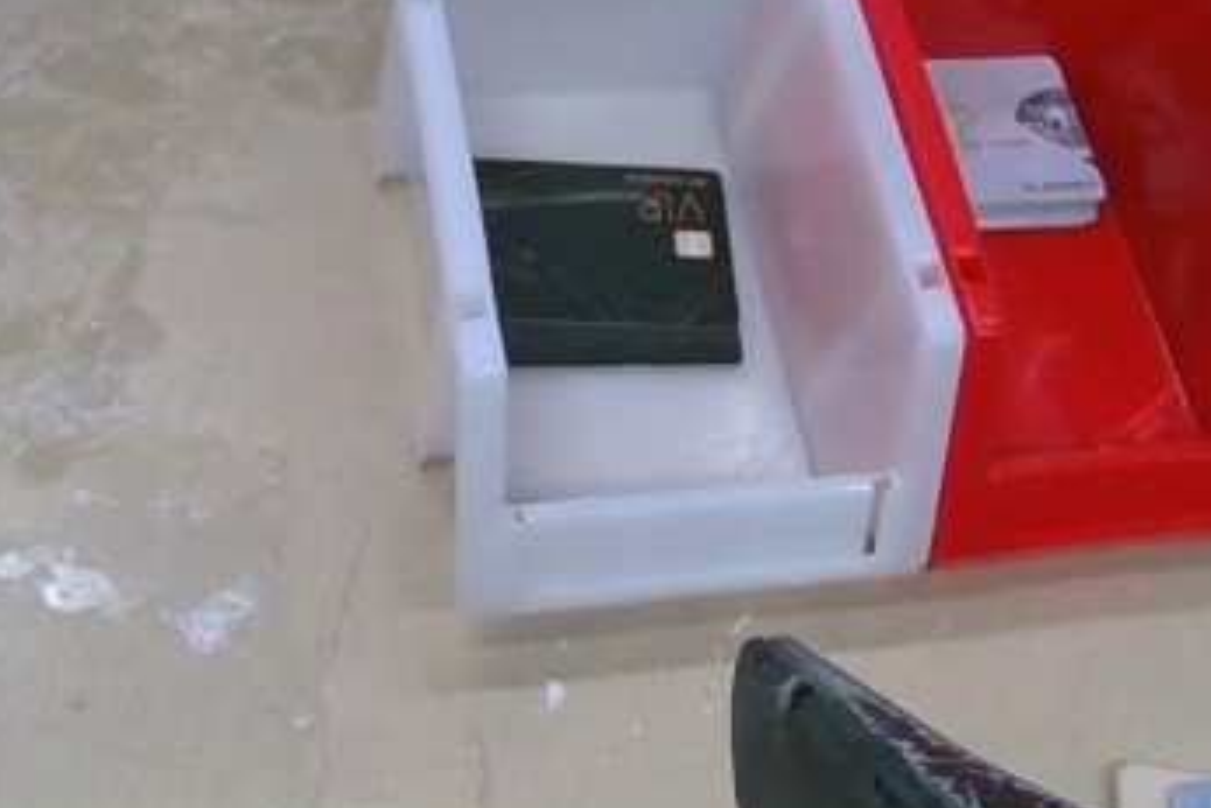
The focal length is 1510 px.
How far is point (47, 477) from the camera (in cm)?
39.1
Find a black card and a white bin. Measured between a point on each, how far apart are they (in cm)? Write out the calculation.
Black card: at (610, 232), depth ≈ 43.5 cm
White bin: at (621, 22), depth ≈ 42.6 cm
Gap across the image ≈ 5.8 cm
Depth gap = 43.5 - 42.6 = 0.9 cm
Straight-line distance = √(gap across the image² + depth gap²) = √(5.8² + 0.9²) = 5.9 cm
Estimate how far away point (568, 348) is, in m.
0.419
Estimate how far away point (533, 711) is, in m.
0.380
